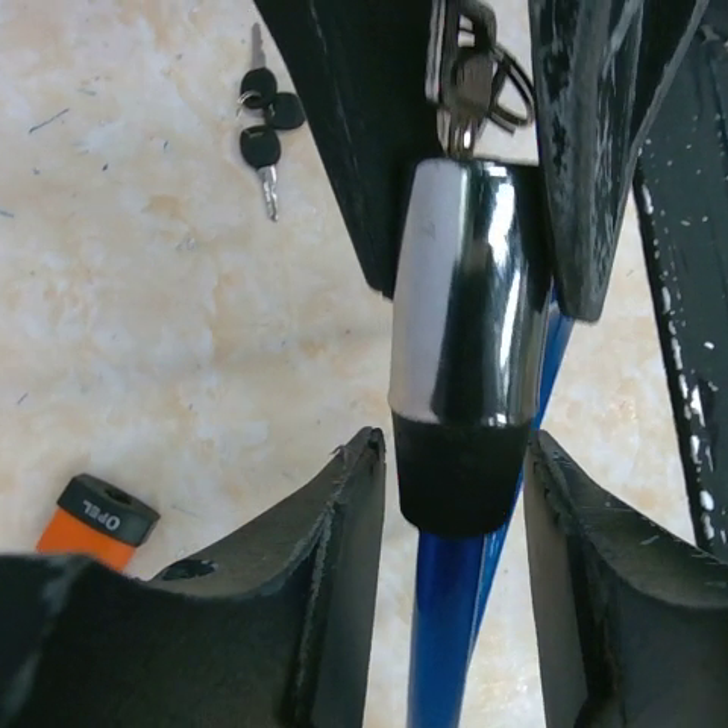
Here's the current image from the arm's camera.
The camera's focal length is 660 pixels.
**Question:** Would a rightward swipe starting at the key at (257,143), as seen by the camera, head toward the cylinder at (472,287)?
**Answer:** yes

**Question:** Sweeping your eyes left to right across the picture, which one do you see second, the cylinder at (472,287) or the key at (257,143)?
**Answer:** the cylinder

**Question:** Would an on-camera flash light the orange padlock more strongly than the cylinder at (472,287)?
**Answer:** no

